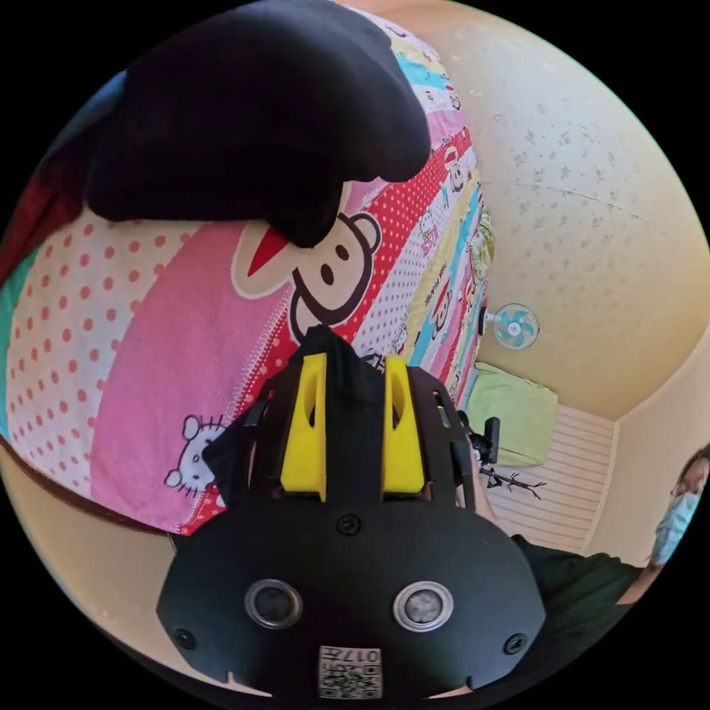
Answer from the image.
I'd like the distance from the camera to point (275, 367). Give it in millimeters. Answer in JSON. -> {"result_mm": 193}
I'd like the distance from the camera to point (227, 271). Give it in millimeters. Answer in JSON. -> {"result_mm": 136}
I'd like the distance from the camera to point (462, 366). Give it in millimeters. Answer in JSON. -> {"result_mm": 1094}
I'd like the distance from the camera to point (453, 188). Give it in millimeters. Answer in JSON. -> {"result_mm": 477}
I'd like the distance from the camera to point (437, 284). Give it in millimeters. Answer in JSON. -> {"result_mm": 492}
